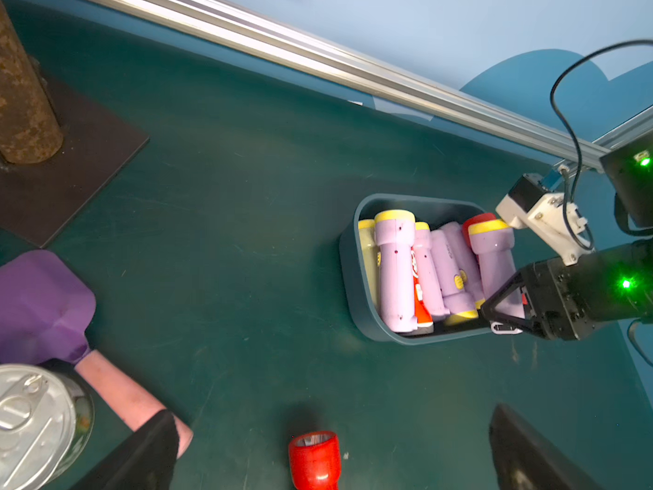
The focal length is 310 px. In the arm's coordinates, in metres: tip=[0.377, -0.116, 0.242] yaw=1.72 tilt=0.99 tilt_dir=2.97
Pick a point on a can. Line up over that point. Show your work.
Can: at (2, 433)
Going straight down, the gripper lands at: (224, 395)
Gap right in the image ≈ -0.132 m
Gap up in the image ≈ -0.017 m
Image right, in the arm's axes = (cos(yaw), sin(yaw)) = (cos(1.72), sin(1.72)) = (-0.149, 0.989)
Image up, in the arm's axes = (-sin(yaw), cos(yaw)) = (-0.989, -0.149)
Move = gap right × image right + gap up × image up = -0.132 × (-0.149, 0.989) + (-0.017) × (-0.989, -0.149) = (0.036, -0.128) m
Target = tip + move = (0.377, -0.116) + (0.036, -0.128) = (0.413, -0.244) m
Distance to move = √(0.036² + (-0.128)²) = 0.133 m
Lined up before the move (within 0.02 m)? 0.133 ≥ 0.02, so no
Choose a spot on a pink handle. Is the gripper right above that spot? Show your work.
Pink handle: at (132, 402)
Going straight down, the gripper lands at: (224, 395)
Gap right in the image ≈ -0.071 m
Gap up in the image ≈ -0.003 m
Image right, in the arm's axes = (cos(yaw), sin(yaw)) = (cos(1.72), sin(1.72)) = (-0.149, 0.989)
Image up, in the arm's axes = (-sin(yaw), cos(yaw)) = (-0.989, -0.149)
Move = gap right × image right + gap up × image up = -0.071 × (-0.149, 0.989) + (-0.003) × (-0.989, -0.149) = (0.014, -0.070) m
Target = tip + move = (0.377, -0.116) + (0.014, -0.070) = (0.391, -0.186) m
Distance to move = √(0.014² + (-0.070)²) = 0.071 m
Lined up (within 0.02 m)? 0.071 ≥ 0.02, so no
